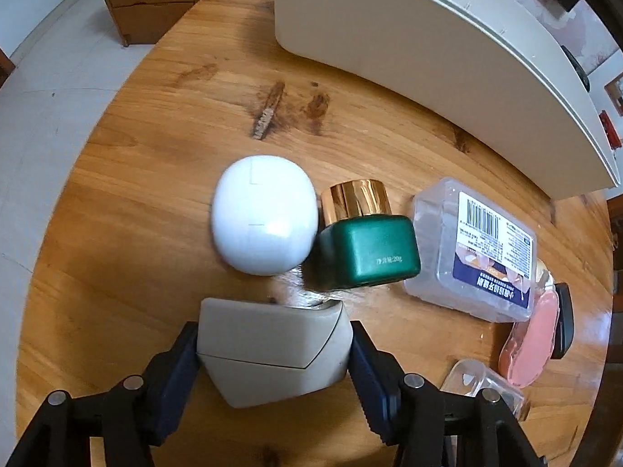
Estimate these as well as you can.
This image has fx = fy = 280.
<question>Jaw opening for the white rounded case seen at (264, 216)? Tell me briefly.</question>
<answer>It measures about 44 millimetres.</answer>
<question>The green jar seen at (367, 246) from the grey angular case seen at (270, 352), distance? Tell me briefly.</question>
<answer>About 51 millimetres apart.</answer>
